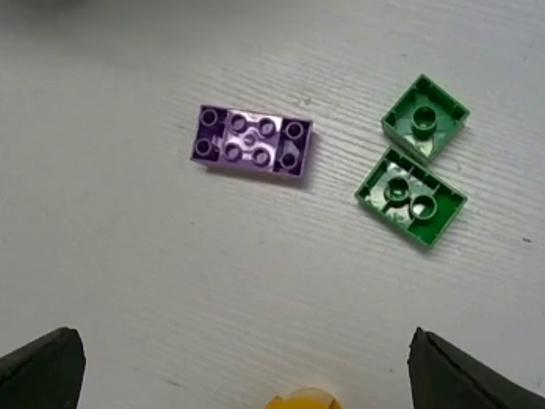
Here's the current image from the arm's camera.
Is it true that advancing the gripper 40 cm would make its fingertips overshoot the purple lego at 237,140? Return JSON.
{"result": true}

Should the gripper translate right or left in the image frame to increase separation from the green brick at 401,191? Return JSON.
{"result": "left"}

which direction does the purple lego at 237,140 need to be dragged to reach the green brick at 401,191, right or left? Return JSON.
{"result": "right"}

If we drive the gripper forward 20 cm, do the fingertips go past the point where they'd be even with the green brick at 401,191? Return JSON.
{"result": true}

